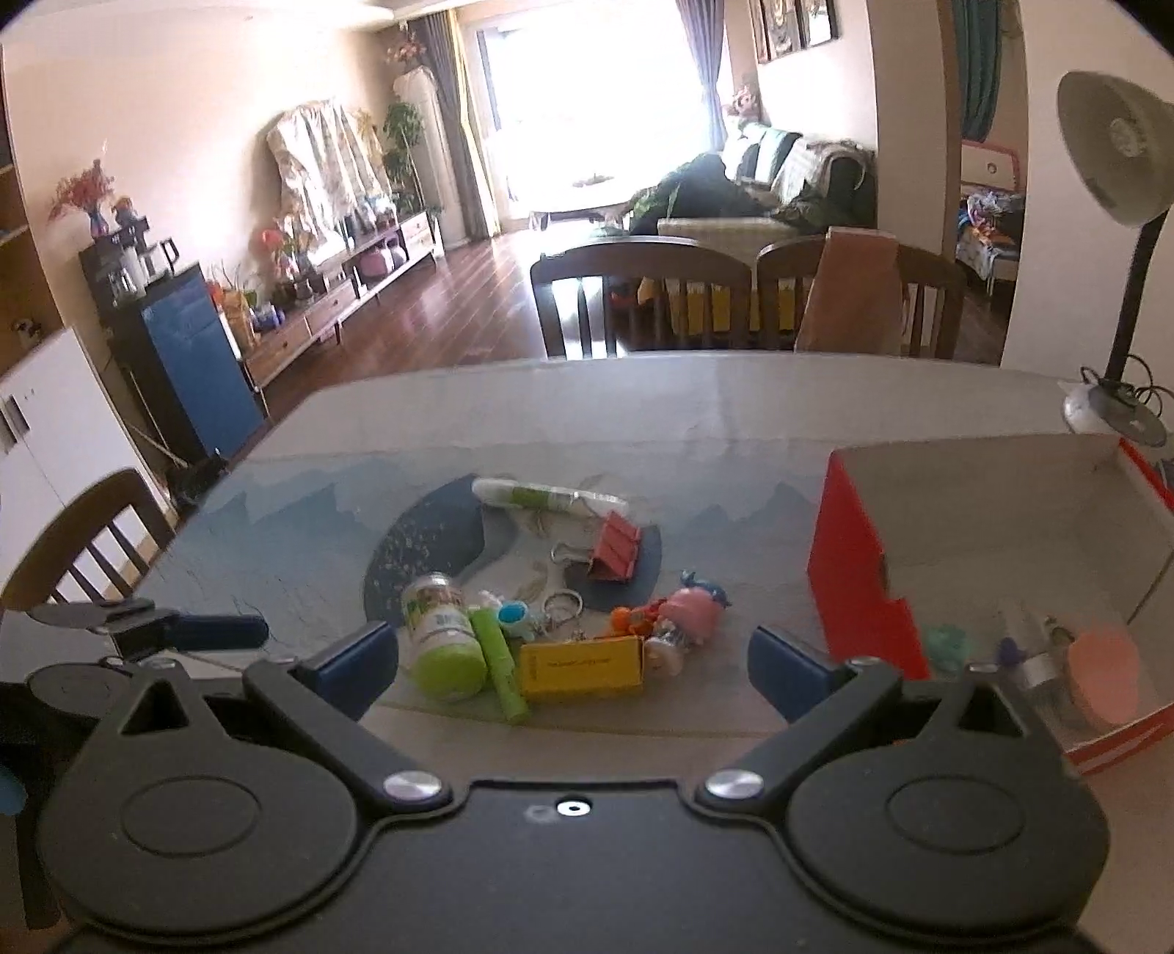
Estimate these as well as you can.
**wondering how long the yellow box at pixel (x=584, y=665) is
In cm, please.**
7.0

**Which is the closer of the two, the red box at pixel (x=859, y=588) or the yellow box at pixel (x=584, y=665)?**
red box

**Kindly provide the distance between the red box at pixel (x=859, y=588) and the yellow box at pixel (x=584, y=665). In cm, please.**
15.7

